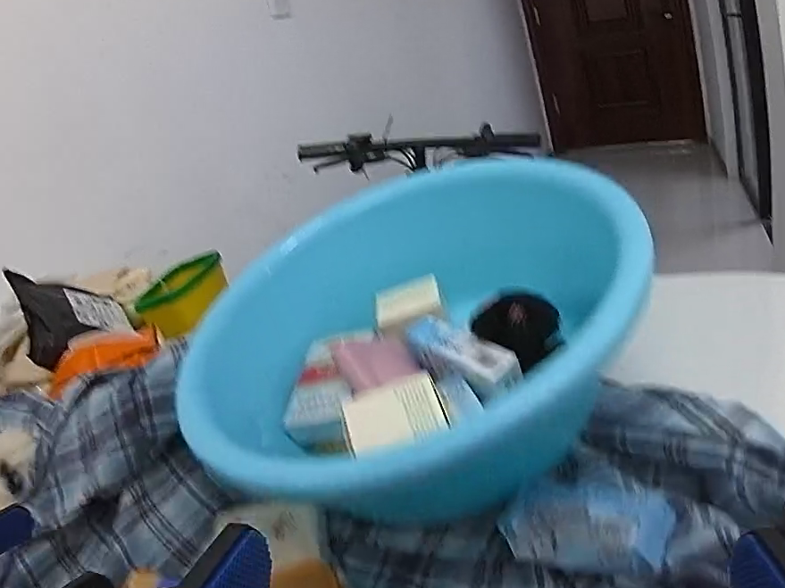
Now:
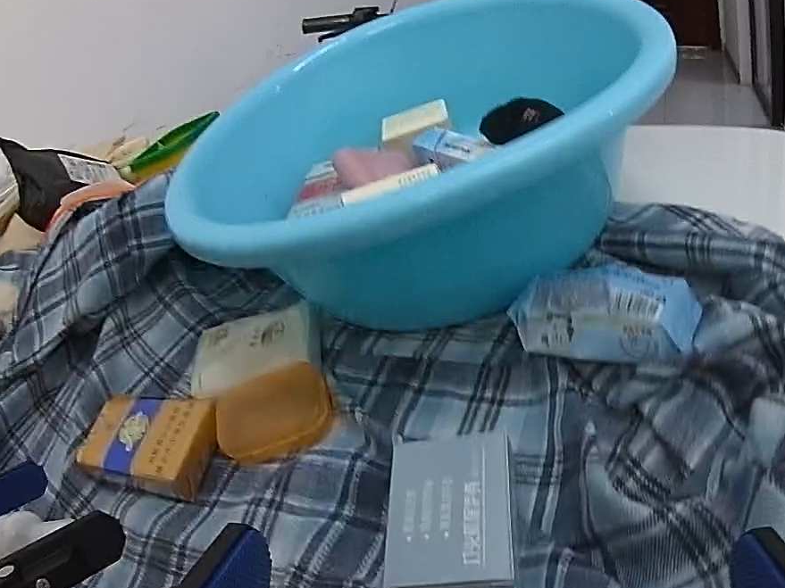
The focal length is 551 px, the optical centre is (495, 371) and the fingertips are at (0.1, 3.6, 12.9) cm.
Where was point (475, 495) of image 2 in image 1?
out of view
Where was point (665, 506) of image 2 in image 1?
out of view
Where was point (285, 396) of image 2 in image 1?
out of view
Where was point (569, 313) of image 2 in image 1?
[552, 528]
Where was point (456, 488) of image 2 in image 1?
out of view
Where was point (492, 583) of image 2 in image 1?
out of view
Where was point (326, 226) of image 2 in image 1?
[332, 480]
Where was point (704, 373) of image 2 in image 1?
[673, 584]
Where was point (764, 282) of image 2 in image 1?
[733, 487]
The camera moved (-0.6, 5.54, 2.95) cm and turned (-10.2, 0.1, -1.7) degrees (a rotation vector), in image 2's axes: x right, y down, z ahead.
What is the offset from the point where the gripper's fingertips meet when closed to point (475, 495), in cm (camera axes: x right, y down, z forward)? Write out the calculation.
In image 1: out of view, so can't triangulate
Depth by eye ~ 19.4 cm
Right of the camera = (x - centre x) * depth / focal length = (475 - 495) * 19.4 / 551 = -0.7 cm
Down from the camera = (y - centre y) * depth / focal length = (495 - 371) * 19.4 / 551 = 4.4 cm
Offset = (right, down, depth) - fingertips = (-0.7, 4.4, 19.4) - (0.1, 3.6, 12.9) = (-0.8, 0.8, 6.5) cm
Between the fingers? no
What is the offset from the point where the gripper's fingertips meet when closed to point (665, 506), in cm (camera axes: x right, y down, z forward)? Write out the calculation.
In image 1: out of view, so can't triangulate
Depth by eye ~ 17.3 cm
Right of the camera ~ 5.7 cm
Down from the camera ~ 4.5 cm
Offset = (right, down, depth) - fingertips = (5.7, 4.5, 17.3) - (0.1, 3.6, 12.9) = (5.6, 0.9, 4.4) cm
Between the fingers? no
